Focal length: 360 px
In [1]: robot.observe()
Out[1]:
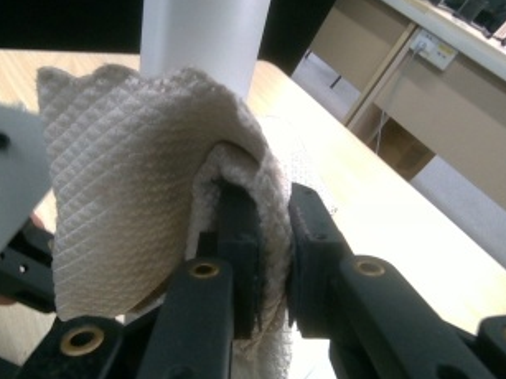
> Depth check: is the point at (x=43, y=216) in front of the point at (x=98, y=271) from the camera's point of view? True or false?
False.
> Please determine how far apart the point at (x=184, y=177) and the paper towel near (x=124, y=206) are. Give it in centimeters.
1.6 cm.
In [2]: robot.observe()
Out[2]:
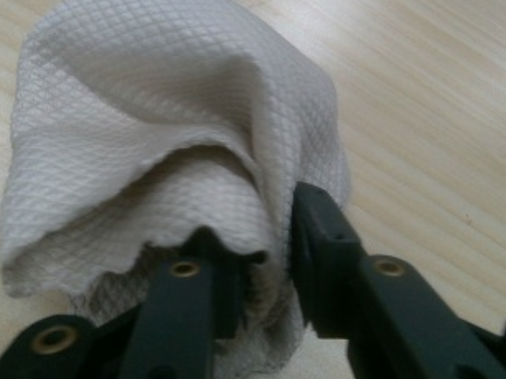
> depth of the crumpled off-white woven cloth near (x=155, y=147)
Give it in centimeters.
8.3 cm.
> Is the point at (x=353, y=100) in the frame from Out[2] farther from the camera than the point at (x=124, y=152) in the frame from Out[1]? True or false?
True.
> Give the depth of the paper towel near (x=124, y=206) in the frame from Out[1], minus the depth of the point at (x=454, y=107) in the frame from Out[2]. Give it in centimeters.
-9.5 cm.
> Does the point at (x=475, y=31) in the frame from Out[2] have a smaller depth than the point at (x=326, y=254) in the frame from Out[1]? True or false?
False.
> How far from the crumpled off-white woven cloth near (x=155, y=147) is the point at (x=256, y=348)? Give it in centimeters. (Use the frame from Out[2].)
5.4 cm.
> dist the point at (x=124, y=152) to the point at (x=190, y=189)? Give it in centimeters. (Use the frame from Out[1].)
1.9 cm.
